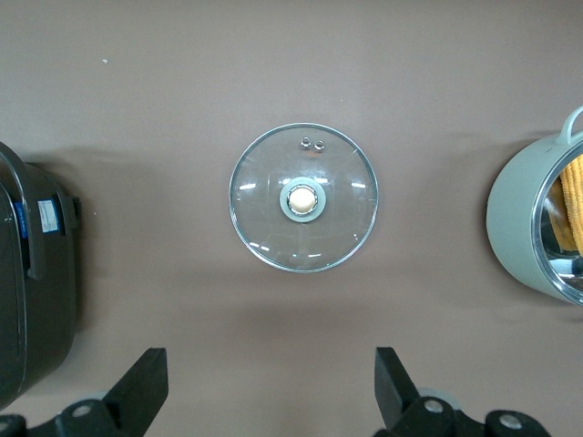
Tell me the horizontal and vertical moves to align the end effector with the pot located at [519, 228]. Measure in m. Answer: Shift 0.311 m to the right and 0.027 m up.
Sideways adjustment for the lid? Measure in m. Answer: It comes to 0.024 m to the right.
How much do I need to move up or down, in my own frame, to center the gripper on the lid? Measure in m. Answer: Target offset 0.065 m up.
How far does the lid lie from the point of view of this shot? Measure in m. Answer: Its depth is about 0.526 m.
